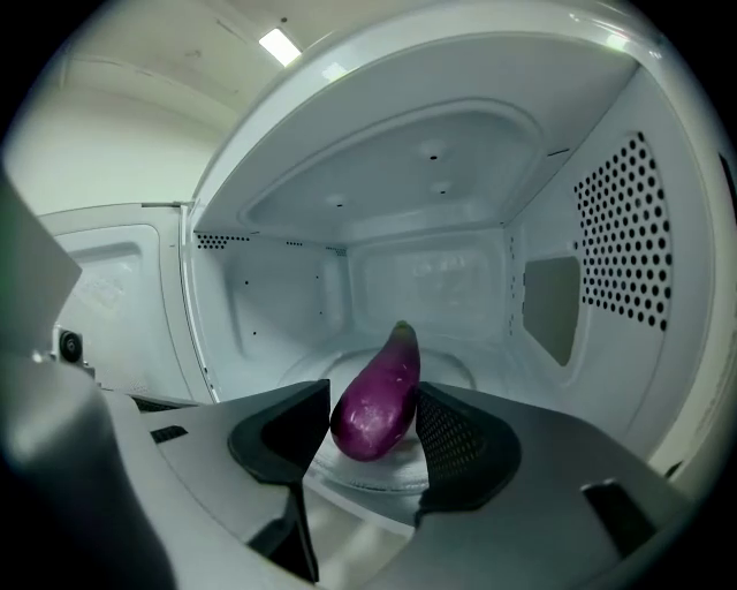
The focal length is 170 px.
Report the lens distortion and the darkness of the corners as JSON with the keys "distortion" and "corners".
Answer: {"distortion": "strong fisheye", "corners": "black"}
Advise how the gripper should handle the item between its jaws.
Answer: Hold it gently but firmly around its wide end so that its smooth skin isn't bruised.
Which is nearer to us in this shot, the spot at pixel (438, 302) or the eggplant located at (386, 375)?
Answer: The eggplant located at (386, 375).
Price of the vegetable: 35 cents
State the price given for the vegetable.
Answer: 35 cents
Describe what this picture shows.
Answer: A wrist or hand-held gripper has its dark-padded jaws around a purple eggplant in front of the white interior of an open microwave.
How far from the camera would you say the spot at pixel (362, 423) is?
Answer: 0.075m.
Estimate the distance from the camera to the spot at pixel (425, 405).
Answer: 0.079m.
